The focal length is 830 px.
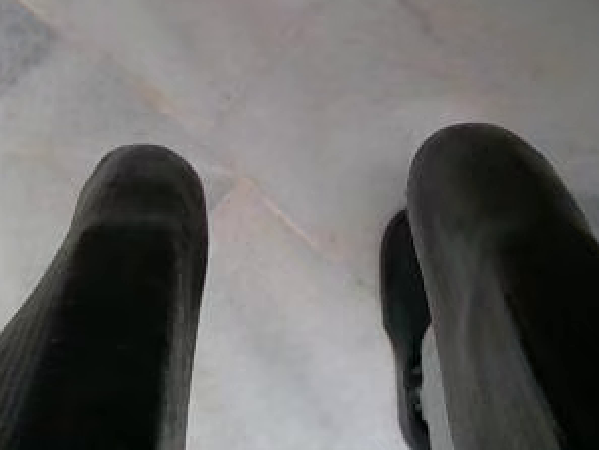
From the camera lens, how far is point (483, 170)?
91mm

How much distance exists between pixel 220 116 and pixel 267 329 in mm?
173

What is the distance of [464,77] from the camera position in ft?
2.07

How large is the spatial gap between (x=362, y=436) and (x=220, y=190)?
22.4 centimetres

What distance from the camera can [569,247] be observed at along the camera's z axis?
7.6cm

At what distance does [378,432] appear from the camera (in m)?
0.67

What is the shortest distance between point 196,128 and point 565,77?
0.942ft

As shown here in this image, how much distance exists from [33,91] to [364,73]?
0.861 ft

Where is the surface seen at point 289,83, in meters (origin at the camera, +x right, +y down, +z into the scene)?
(-0.008, -0.110, 0.633)

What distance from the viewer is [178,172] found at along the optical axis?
0.10 meters

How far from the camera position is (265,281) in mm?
655

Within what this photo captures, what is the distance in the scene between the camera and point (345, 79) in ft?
2.08

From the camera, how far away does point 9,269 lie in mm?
658

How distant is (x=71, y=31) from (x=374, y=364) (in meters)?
0.35

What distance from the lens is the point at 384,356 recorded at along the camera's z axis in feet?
2.17

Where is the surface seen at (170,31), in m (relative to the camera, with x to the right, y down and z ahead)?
(-0.102, -0.151, 0.628)

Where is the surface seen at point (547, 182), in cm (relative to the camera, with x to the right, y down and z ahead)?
(2.6, -0.5, 8.9)
